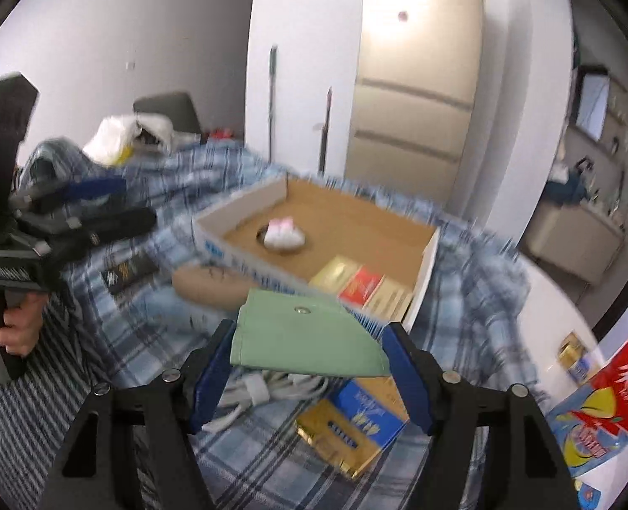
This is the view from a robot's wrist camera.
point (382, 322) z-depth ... 7 inches
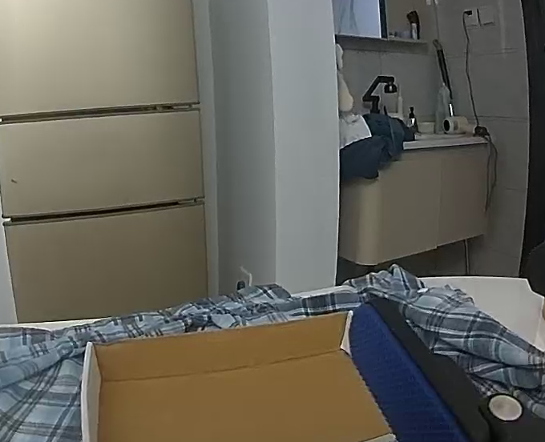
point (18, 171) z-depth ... 42 inches
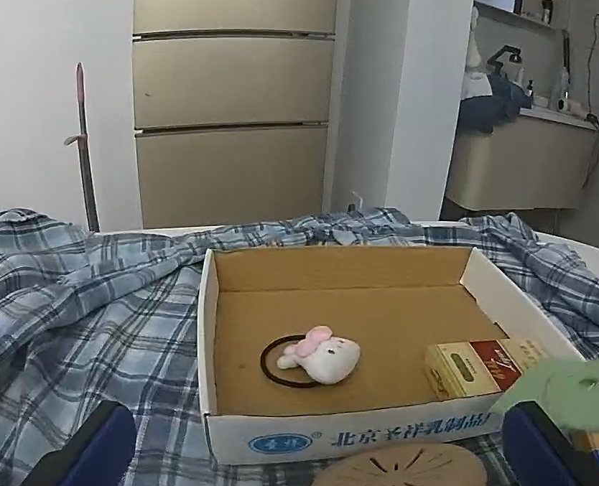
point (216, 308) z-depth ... 13 inches
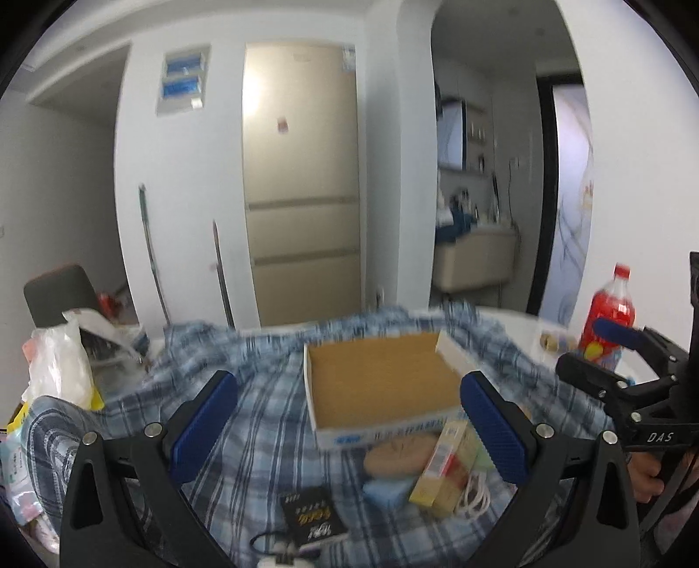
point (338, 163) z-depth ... 43 inches
